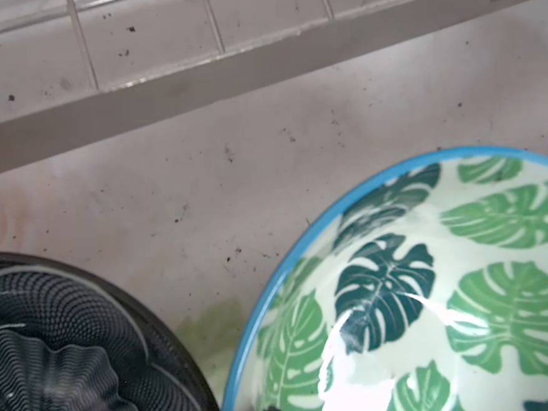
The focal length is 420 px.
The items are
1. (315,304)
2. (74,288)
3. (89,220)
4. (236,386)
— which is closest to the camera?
(236,386)

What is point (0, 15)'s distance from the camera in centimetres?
14.7

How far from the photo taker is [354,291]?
0.434 feet

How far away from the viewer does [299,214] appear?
6.61 inches

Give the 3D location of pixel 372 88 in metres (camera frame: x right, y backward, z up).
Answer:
(0.041, -0.184, 0.048)

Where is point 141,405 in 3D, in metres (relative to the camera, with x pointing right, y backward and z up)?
(-0.038, -0.117, -0.053)

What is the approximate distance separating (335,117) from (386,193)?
8.7 cm

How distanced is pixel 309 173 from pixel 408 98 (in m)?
0.06

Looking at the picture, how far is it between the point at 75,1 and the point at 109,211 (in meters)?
0.08

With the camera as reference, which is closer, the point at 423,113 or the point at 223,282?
the point at 223,282

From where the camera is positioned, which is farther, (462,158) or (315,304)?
(315,304)

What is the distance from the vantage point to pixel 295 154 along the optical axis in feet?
0.56

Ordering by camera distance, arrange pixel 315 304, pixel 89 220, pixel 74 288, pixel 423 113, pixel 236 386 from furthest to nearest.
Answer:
pixel 423 113, pixel 89 220, pixel 315 304, pixel 74 288, pixel 236 386

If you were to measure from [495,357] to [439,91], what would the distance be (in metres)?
0.11

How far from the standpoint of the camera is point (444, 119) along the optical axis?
0.628 feet

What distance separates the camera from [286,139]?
171 millimetres

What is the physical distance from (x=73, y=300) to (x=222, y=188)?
7.0 centimetres

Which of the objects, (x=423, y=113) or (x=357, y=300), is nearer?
(x=357, y=300)

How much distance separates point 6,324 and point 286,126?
117 mm

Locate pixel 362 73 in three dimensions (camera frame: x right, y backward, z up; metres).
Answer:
(0.037, -0.184, 0.053)

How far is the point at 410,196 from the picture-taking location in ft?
0.35

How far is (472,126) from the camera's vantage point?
0.639ft

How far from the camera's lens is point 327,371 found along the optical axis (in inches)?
5.23
